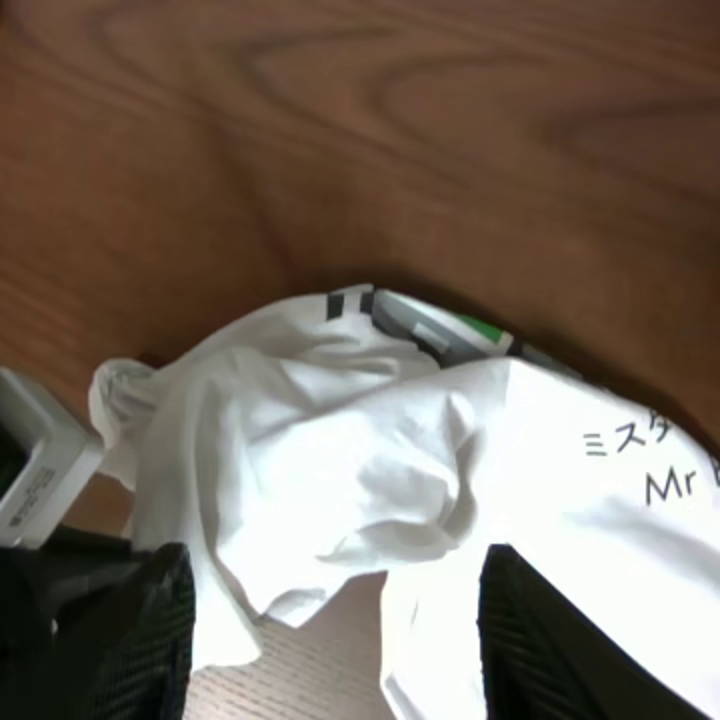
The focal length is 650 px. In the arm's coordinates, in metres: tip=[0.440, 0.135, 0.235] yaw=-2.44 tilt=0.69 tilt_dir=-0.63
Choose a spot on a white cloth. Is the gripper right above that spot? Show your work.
White cloth: pixel (319, 457)
Spot straight below the gripper: (426, 542)
Error right in the image ≈ -0.041 m
Error up in the image ≈ 0.035 m
Image right, in the arm's axes = (cos(yaw), sin(yaw)) = (cos(-2.44), sin(-2.44)) = (-0.764, -0.645)
Image up, in the arm's axes = (-sin(yaw), cos(yaw)) = (0.645, -0.764)
Move = error right × image right + error up × image up = -0.041 × (-0.764, -0.645) + 0.035 × (0.645, -0.764) = (0.054, 0.000) m
Goal = tip + move = (0.440, 0.135) + (0.054, 0.000) = (0.494, 0.135) m
Distance to move = √(0.054² + 0.000²) = 0.054 m
Lined up (within 0.02 m)? 0.054 ≥ 0.02, so no
